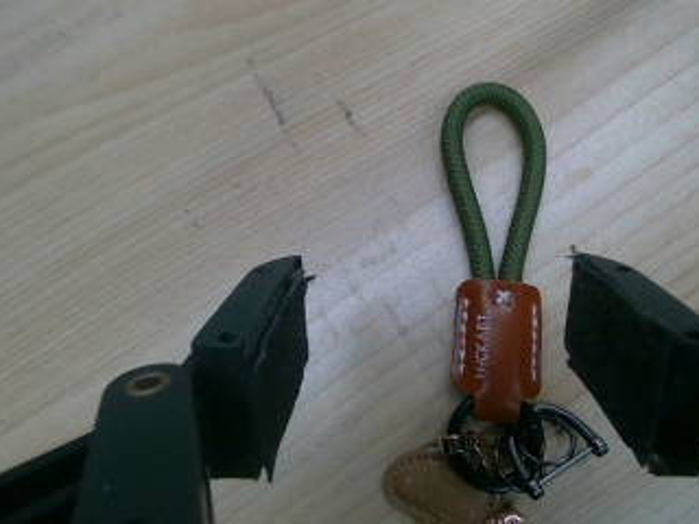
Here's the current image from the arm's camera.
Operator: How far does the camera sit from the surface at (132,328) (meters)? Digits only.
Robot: 0.162
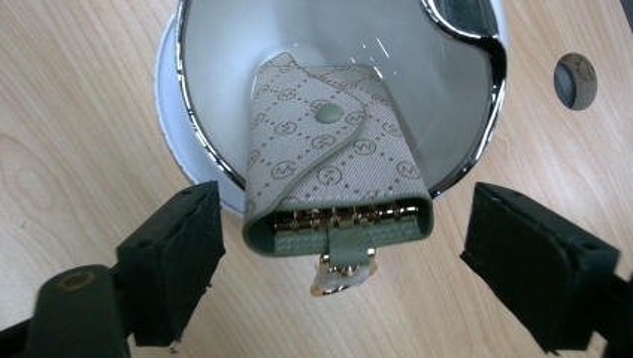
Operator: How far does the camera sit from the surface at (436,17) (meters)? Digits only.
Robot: 0.105
